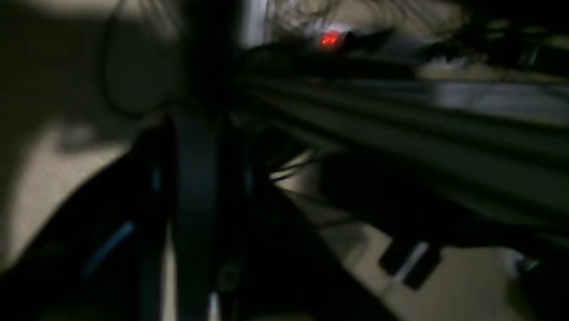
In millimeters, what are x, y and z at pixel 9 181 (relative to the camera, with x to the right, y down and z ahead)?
(-382, 29, 642)

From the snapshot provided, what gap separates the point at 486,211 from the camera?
1.140ft

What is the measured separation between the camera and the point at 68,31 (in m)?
0.640

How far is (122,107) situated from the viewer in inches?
26.97

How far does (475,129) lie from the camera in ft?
1.197

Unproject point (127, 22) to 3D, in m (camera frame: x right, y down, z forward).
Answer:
(-0.216, -0.188, 0.667)

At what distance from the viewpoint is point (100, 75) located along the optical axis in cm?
66.5

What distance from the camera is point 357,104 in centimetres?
45.9

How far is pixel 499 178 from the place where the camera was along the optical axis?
1.120 ft

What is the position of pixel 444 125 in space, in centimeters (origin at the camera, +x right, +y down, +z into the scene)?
(10.9, -2.4, 38.5)

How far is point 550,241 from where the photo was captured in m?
0.310

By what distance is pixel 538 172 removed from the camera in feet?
1.052
